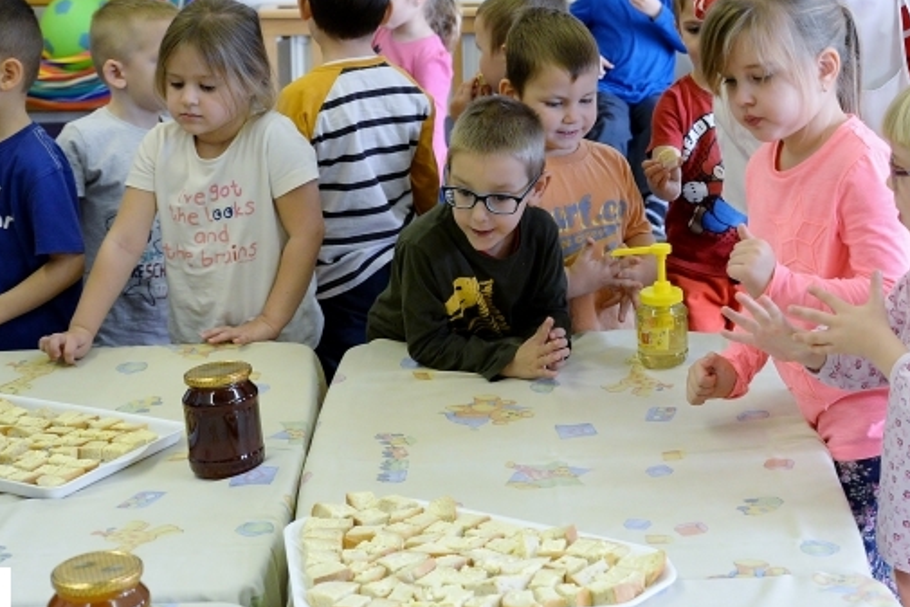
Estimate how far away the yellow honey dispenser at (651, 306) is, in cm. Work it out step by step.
Endpoints: (640, 246), (671, 367)
Real size ≈ 17.2 cm
Apparent size = √((671 - 640)² + (367 - 246)²) = 125 px
Focal length ≈ 1370 px
Distance from the camera = focal length × real size / apparent size = 1370 × 17.2 / 125 = 188.5 cm
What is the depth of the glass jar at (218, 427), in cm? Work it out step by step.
Endpoints: (216, 361), (228, 477)
Real size ≈ 13.0 cm
Apparent size = √((228 - 216)² + (477 - 361)²) = 117 px
Distance from the camera = focal length × real size / apparent size = 1370 × 13.0 / 117 = 152.2 cm
